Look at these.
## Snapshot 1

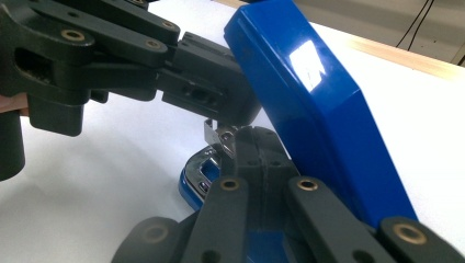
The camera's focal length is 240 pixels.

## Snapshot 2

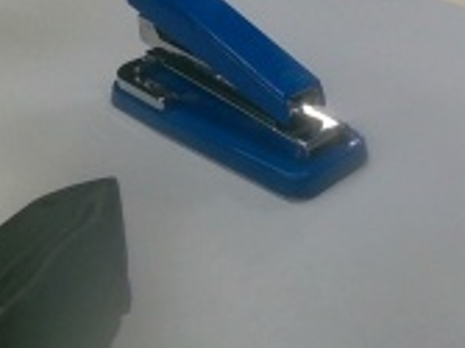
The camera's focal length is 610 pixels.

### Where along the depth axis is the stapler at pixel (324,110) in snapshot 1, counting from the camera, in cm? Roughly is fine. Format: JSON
{"value_cm": 6}

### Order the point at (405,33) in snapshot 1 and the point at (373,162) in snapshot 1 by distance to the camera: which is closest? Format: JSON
{"value": "point at (373,162) in snapshot 1"}

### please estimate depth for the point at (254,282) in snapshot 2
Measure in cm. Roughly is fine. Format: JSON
{"value_cm": 21}

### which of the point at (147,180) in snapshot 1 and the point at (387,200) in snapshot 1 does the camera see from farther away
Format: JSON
{"value": "point at (147,180) in snapshot 1"}

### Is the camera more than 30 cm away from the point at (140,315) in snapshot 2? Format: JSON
{"value": false}

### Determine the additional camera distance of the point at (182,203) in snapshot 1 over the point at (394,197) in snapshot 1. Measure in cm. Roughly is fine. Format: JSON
{"value_cm": 7}

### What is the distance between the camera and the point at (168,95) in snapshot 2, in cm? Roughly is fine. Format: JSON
{"value_cm": 29}

